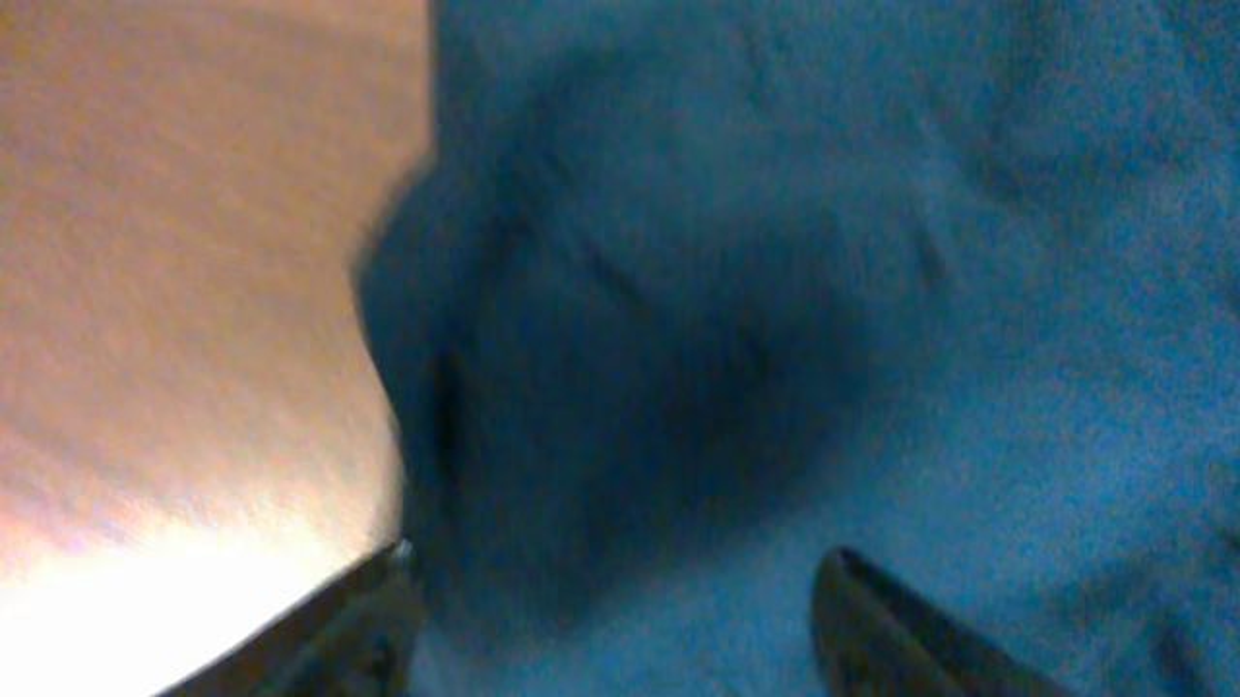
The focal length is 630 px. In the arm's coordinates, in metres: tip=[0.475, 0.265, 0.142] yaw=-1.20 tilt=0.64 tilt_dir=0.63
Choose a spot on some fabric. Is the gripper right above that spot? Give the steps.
Fabric: at (799, 272)
Where the gripper would land: (688, 511)
Error right in the image: about 0.042 m
Error up in the image: about 0.090 m
Image right, in the arm's axes = (cos(yaw), sin(yaw)) = (cos(-1.20), sin(-1.20)) = (0.362, -0.932)
Image up, in the arm's axes = (-sin(yaw), cos(yaw)) = (0.932, 0.362)
Move = error right * image right + error up * image up = 0.042 * (0.362, -0.932) + 0.090 * (0.932, 0.362) = (0.099, -0.007) m
New position = tip + move = (0.475, 0.265) + (0.099, -0.007) = (0.574, 0.258) m
Length of the move = sqrt(0.099^2 + (-0.007)^2) = 0.099 m
Lined up (within 0.02 m)? 0.099 >= 0.02, so no
